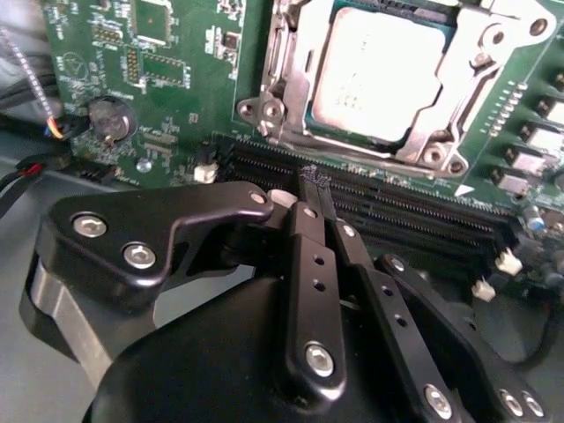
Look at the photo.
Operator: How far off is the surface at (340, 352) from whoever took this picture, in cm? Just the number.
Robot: 6.6
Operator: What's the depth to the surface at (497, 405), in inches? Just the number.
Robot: 3.0
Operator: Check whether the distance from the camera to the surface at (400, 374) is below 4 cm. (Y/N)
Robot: N.
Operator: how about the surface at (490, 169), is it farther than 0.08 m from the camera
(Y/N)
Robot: Y.
